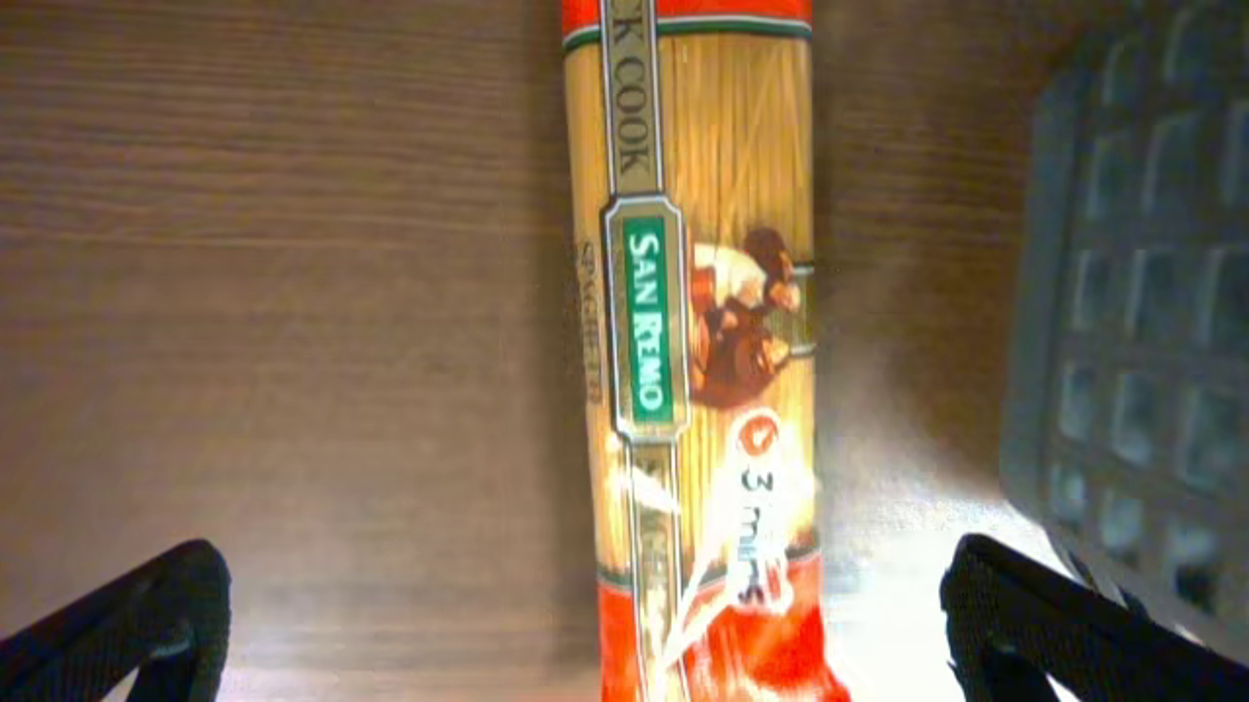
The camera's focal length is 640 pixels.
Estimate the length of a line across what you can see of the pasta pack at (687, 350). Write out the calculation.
Actual span ≈ 7.9 cm
Endpoints: (585, 356), (815, 343)
Span in pixels = √((815 − 585)² + (356 − 343)²) = 230 px
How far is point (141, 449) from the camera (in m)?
0.225
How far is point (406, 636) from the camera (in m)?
0.245
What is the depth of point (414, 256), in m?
0.227
